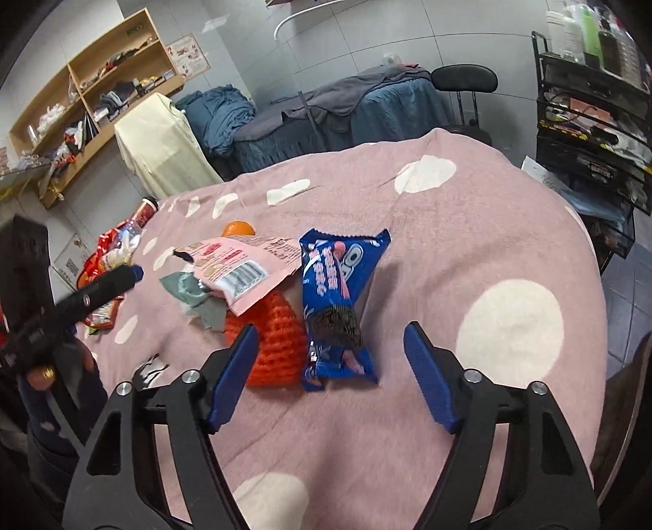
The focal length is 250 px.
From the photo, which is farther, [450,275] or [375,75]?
[375,75]

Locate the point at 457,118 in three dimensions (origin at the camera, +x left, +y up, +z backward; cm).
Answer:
(-62.0, 70.6, -96.2)

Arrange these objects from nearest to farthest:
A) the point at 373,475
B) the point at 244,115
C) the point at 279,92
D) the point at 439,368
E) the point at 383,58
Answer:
the point at 439,368 < the point at 373,475 < the point at 383,58 < the point at 244,115 < the point at 279,92

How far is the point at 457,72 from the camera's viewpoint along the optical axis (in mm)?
739

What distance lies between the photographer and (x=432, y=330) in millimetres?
141

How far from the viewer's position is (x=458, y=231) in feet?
0.54

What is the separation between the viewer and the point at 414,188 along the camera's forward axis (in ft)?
0.70

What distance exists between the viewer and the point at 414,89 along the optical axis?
77.7 centimetres

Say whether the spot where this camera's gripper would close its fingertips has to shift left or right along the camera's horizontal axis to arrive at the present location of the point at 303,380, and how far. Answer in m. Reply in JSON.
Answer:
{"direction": "left", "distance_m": 0.022}

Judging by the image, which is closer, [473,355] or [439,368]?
[439,368]

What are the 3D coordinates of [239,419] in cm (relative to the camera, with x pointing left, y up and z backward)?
(7.5, -12.9, -16.8)

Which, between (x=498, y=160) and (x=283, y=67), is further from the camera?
(x=283, y=67)

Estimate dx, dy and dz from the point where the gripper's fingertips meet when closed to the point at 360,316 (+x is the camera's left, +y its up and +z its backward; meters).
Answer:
(-0.021, -0.003, -0.054)

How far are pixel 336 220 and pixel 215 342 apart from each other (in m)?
0.17

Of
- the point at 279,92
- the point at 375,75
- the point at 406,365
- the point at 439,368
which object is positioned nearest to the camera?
the point at 439,368

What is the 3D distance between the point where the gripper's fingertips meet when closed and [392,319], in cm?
5.5

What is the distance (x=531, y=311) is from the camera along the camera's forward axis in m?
0.11

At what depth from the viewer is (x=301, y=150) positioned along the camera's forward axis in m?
1.01

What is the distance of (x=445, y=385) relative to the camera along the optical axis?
2.76 inches

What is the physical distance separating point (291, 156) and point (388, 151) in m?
0.94

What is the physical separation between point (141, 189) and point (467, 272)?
7.487 ft

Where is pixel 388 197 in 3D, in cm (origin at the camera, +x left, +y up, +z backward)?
(-5.5, 6.3, -22.8)

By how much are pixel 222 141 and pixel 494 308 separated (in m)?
1.92

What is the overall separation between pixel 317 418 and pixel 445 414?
12.3cm

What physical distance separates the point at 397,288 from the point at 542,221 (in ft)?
0.43

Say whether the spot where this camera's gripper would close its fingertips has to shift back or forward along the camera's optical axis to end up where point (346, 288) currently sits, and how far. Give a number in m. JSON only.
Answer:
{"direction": "forward", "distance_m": 0.023}

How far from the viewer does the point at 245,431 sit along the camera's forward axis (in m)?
0.16
